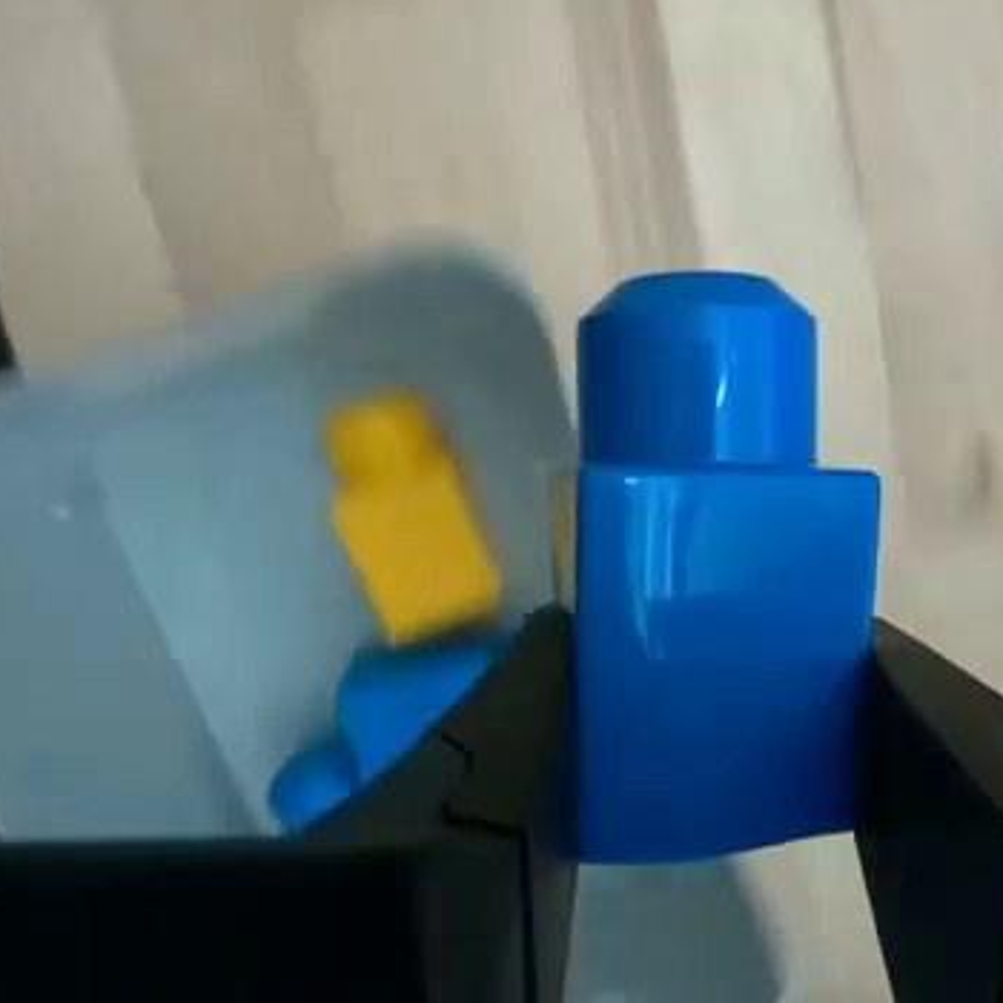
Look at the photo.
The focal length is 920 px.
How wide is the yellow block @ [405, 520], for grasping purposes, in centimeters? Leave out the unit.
3.2

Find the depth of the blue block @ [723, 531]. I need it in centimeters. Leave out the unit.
8.9

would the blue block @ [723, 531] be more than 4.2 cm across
No

